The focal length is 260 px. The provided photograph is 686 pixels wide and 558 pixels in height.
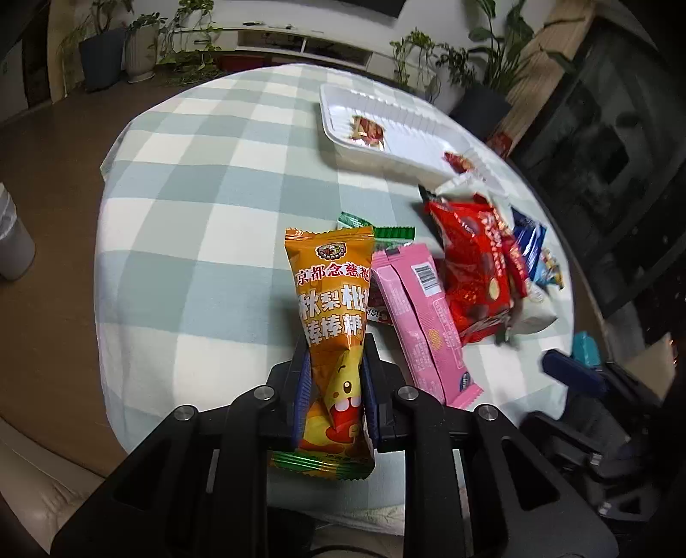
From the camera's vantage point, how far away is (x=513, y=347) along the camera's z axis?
0.20m

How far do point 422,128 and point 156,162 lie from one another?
41.0 cm

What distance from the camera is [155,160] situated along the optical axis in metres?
0.20

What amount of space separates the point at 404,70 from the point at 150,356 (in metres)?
2.19

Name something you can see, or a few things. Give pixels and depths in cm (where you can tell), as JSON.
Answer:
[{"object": "white tray", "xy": [343, 128]}, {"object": "pink packet", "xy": [420, 317], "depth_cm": 14.9}, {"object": "orange snack packet", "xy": [332, 292], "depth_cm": 10.9}, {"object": "green packet", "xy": [386, 234]}, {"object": "red bag", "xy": [476, 266], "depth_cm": 16.5}]

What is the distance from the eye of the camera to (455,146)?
404 millimetres

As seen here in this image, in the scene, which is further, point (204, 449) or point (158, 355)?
point (158, 355)

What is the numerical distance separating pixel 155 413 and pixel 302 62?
2.19 meters

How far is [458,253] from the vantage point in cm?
17.6

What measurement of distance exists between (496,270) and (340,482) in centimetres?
16.9

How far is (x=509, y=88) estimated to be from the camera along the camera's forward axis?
4.812 feet

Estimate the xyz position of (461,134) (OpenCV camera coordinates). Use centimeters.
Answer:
(23.4, -25.8, 39.7)

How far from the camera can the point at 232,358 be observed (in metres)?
0.14

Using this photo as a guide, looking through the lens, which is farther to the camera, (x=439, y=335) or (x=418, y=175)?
(x=418, y=175)

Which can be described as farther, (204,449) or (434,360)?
(434,360)

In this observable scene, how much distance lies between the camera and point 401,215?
24.5 centimetres

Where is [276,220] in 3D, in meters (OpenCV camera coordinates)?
(-0.045, -0.042, 0.198)

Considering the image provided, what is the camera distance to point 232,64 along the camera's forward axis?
139.7 centimetres
